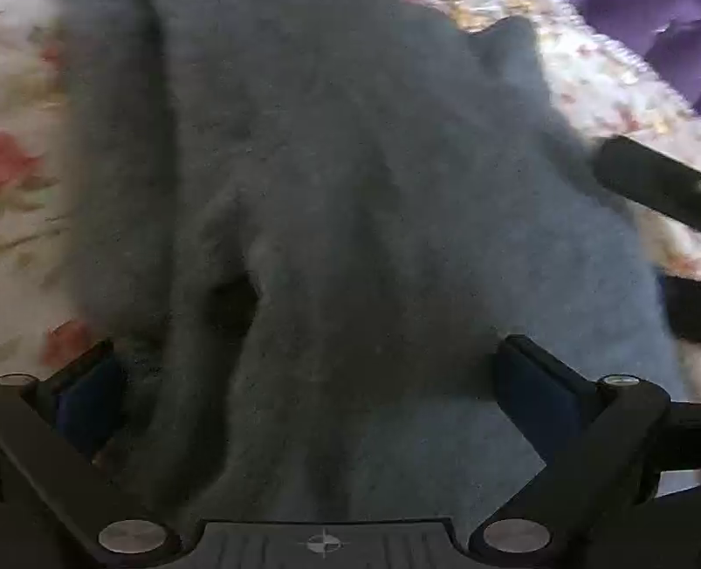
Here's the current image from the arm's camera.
estimated 3D distance, the point at (x=76, y=406) to the point at (x=68, y=277) ... 1.9 inches.
estimated 3D distance, the point at (x=24, y=528) to the point at (x=130, y=332) ... 3.1 inches.
estimated 3D distance, the point at (x=674, y=462) to the point at (x=148, y=222) ... 5.0 inches.
